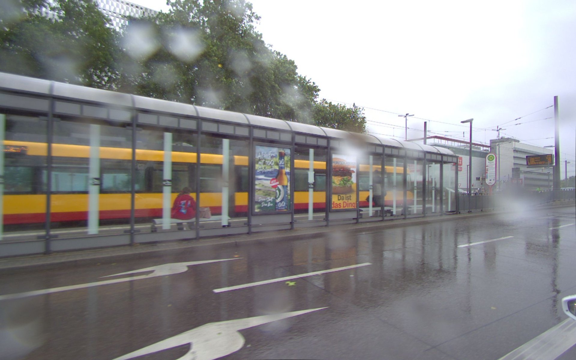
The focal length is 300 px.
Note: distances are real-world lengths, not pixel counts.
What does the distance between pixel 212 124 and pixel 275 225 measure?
122 inches

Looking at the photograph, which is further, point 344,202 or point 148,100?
point 344,202

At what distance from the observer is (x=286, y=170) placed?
8.44 meters

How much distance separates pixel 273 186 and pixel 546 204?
2170 cm

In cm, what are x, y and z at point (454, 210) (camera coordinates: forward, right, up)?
(1416, 788, -129)

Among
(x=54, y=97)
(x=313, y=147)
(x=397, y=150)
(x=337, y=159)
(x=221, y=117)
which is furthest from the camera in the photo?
(x=397, y=150)

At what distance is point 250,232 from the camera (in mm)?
7852

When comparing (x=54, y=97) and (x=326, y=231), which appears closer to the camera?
(x=54, y=97)

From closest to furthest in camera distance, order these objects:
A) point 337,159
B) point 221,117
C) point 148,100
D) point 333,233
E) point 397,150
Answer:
1. point 148,100
2. point 221,117
3. point 333,233
4. point 337,159
5. point 397,150

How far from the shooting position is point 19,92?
17.0ft

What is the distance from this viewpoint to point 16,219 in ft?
32.9

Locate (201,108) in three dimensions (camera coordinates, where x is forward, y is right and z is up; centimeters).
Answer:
(737, -222, 177)

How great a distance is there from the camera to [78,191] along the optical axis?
433 inches

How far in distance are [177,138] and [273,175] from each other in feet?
9.70

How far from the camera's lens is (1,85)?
5035mm

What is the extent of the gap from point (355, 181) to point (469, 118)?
9.17 metres

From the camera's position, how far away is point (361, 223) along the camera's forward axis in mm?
9623

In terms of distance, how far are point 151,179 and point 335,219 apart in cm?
802

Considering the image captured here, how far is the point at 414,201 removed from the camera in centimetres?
1224

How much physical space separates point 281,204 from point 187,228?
2.66m

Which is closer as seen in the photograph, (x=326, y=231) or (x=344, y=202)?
(x=326, y=231)

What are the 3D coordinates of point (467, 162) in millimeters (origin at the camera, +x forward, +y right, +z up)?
(15255, 9169, 1000)

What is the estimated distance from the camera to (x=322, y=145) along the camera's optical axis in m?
9.46
